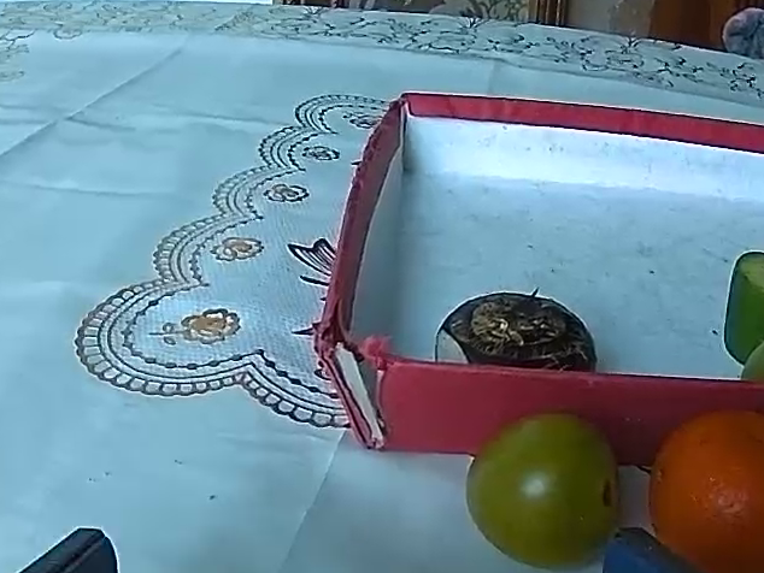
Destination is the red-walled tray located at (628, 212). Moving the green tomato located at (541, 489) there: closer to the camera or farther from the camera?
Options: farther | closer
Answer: farther
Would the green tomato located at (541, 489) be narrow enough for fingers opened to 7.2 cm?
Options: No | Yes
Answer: Yes
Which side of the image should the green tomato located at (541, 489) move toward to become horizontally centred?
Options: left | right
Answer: left
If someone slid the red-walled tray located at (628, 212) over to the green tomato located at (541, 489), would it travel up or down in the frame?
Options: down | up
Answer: down
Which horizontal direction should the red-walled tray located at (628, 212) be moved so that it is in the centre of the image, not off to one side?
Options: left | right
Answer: left
